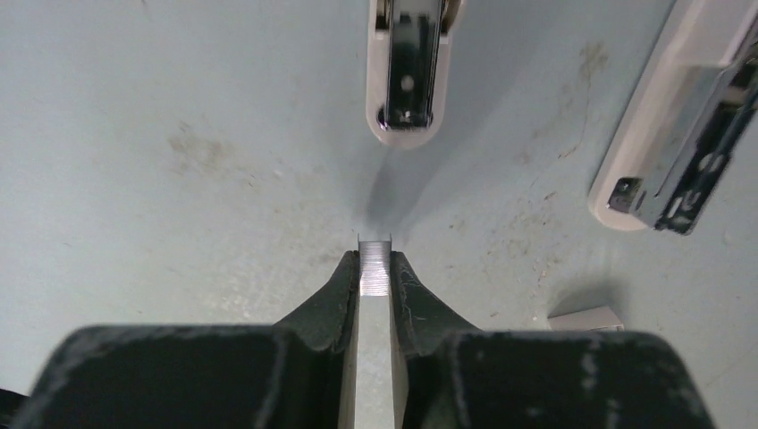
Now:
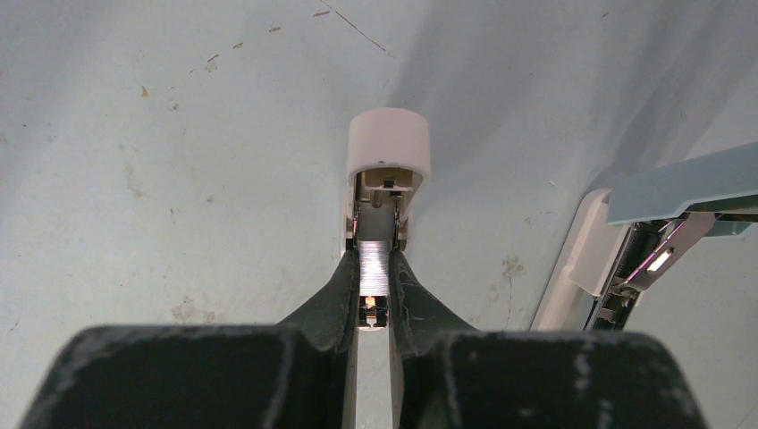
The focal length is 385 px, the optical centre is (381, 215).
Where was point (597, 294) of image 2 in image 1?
[726, 62]
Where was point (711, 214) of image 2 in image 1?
out of view
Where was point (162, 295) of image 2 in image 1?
[154, 122]
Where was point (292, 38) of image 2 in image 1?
out of view
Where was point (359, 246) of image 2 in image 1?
moved
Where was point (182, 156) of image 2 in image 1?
out of view
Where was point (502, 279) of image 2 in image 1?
[579, 76]
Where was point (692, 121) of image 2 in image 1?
out of view
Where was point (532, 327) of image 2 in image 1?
[613, 142]
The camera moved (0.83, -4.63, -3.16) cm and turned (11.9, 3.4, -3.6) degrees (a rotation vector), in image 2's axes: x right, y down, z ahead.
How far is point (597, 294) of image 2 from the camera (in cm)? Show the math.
In image 1: (726, 62)
Lens distortion: small
Without the rotation = (726, 62) rotated by (-11.9, -3.4, 3.6) degrees = (677, 172)
Shift in y = 172 - 294 = -122 px
Pixels from centre = 172 - 215 = -43 px
Depth = (focal length * move down - pixels from centre * move ahead) / shift = (385 * (-4.63) - (-43) * (-3.16)) / (-122) = (-1782.55 - 135.88) / (-122) = -1918.43 / (-122) = 15.7 cm
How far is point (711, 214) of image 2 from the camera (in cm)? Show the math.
In image 1: out of view, so can't triangulate
Estimated depth: about 12.7 cm
